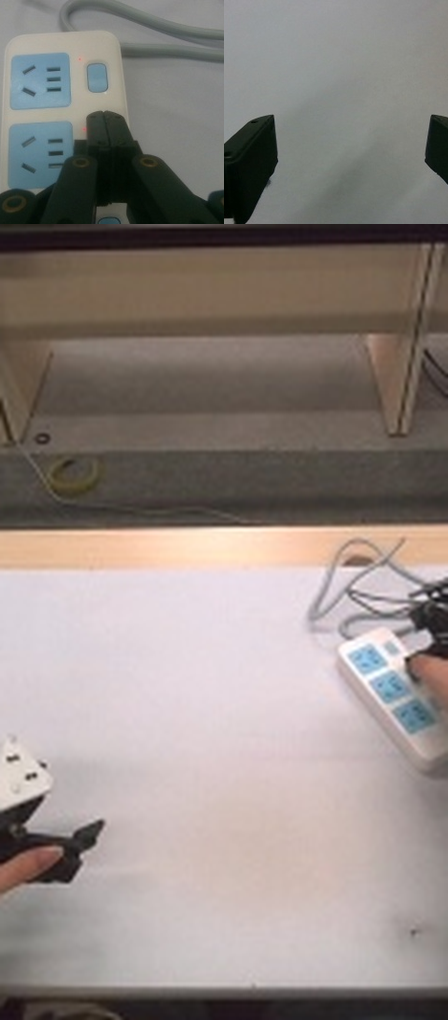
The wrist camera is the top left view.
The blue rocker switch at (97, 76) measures 1cm across.
